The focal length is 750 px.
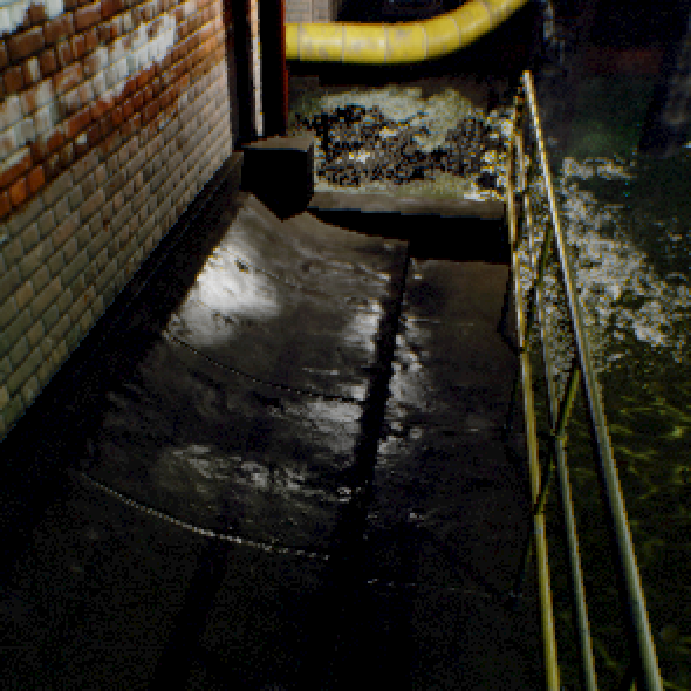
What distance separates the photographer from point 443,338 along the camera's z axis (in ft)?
17.3

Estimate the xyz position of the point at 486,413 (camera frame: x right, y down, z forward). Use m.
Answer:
(0.82, 0.43, 4.50)

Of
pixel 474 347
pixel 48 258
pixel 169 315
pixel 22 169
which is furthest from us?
pixel 474 347

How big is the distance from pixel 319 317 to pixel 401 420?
3.60ft

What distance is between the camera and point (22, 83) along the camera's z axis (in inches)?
124

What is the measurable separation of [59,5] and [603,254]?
1671 cm

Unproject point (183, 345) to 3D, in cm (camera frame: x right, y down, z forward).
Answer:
(-93, 2, 432)

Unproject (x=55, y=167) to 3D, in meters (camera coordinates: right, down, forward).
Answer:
(-1.28, -0.75, 3.43)

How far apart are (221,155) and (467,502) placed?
353cm

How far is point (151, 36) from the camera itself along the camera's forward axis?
14.8ft

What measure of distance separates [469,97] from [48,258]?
7860mm

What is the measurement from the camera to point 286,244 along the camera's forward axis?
5.92 metres

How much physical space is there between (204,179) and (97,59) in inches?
72.4

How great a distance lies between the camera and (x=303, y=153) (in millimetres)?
6319

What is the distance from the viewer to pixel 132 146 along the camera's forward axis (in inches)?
169

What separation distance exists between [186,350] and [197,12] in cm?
236

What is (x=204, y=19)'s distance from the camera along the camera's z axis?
5.49m

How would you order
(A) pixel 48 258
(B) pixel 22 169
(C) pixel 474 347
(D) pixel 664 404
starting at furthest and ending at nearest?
(D) pixel 664 404, (C) pixel 474 347, (A) pixel 48 258, (B) pixel 22 169

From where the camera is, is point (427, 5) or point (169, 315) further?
point (427, 5)

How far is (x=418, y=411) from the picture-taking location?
14.8ft

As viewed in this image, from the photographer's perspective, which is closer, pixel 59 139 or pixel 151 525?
pixel 151 525

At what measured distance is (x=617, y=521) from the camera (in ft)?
5.88

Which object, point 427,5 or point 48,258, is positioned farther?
point 427,5
